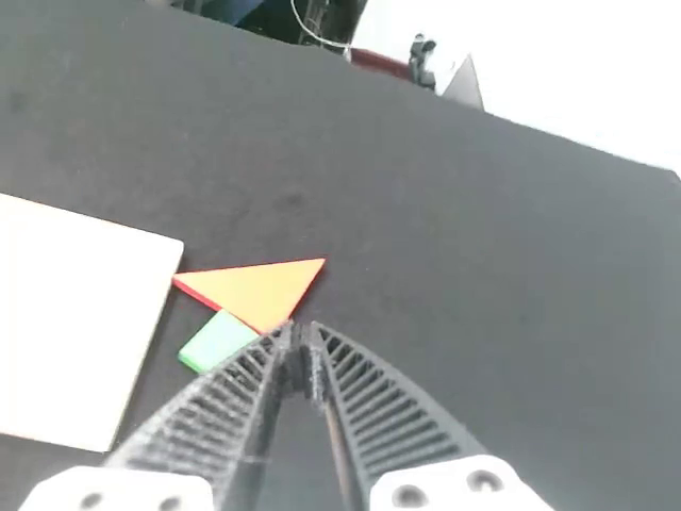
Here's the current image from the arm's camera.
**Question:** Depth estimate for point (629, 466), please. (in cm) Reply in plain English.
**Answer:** The depth is 31.8 cm.

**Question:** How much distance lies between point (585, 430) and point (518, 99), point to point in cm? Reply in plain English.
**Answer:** Looks like 90.8 cm.

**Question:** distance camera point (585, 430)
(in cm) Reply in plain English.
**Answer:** I'd estimate 32.2 cm.

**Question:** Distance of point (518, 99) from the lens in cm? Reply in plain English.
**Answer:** Maybe 107.4 cm.

